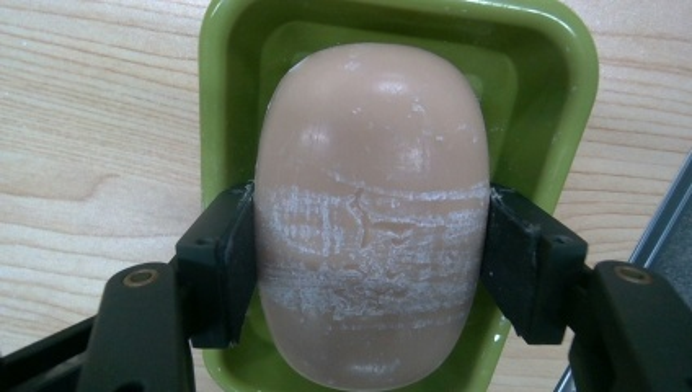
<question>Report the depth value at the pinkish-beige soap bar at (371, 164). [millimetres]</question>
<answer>68 millimetres.</answer>
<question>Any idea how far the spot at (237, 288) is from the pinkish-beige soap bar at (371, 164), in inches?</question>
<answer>1.5 inches.</answer>
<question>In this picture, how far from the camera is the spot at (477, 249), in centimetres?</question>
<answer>8.5 centimetres.</answer>
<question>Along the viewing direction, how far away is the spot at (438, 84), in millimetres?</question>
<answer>70 millimetres.</answer>
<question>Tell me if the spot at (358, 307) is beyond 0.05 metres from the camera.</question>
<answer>Yes.</answer>
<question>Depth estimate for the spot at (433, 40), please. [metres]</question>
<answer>0.102 metres.</answer>
